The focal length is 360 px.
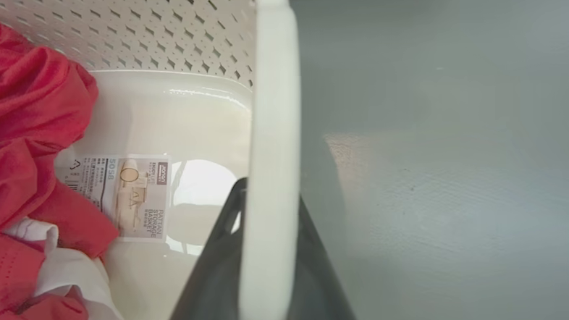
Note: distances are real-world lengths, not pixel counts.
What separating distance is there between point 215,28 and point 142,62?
7.6cm

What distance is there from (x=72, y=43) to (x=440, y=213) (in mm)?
246

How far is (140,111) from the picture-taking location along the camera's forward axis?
25.1 centimetres

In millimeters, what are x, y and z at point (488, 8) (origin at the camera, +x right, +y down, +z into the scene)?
(118, -88, 211)

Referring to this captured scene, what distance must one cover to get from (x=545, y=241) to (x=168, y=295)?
219mm

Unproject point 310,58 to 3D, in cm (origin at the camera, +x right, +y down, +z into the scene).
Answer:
(1.6, -6.4, 23.0)

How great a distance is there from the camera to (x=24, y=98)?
0.601 feet

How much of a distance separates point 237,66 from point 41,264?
5.88 inches

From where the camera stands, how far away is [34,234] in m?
0.177

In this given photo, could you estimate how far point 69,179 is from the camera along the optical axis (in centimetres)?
23.2

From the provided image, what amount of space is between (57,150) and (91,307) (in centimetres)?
8.9

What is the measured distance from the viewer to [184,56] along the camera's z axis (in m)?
0.227

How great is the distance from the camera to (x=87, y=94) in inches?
8.44

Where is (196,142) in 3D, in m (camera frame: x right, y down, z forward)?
(-0.060, -0.012, 0.245)

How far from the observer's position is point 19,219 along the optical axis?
0.574ft

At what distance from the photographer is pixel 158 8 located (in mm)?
190

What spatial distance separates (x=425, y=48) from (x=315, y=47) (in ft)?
0.215

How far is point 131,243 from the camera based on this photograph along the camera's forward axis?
22.8 cm
